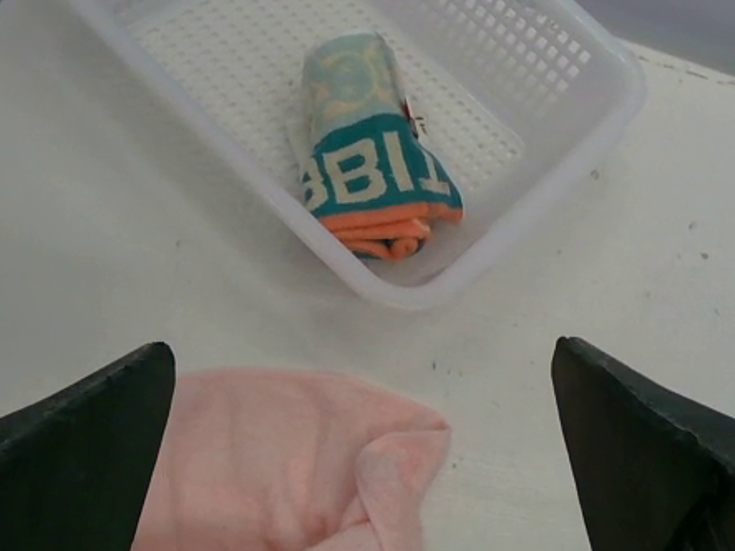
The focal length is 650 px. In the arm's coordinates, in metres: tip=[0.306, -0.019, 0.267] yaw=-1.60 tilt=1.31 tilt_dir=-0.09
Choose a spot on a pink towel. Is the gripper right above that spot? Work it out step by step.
Pink towel: at (281, 530)
Where the gripper would land: (287, 476)
Offset right in the picture ≈ -0.001 m
Offset up in the picture ≈ -0.029 m
Picture right, in the arm's axes = (cos(yaw), sin(yaw)) = (cos(-1.60), sin(-1.60)) = (-0.029, -1.000)
Picture up, in the arm's axes = (-sin(yaw), cos(yaw)) = (1.000, -0.029)
Move = offset right × picture right + offset up × picture up = -0.001 × (-0.029, -1.000) + (-0.029) × (1.000, -0.029) = (-0.029, 0.002) m
Target = tip + move = (0.306, -0.019) + (-0.029, 0.002) = (0.277, -0.017) m
Distance to move = √((-0.029)² + 0.002²) = 0.029 m
Lined up (within 0.02 m)? 0.029 ≥ 0.02, so no
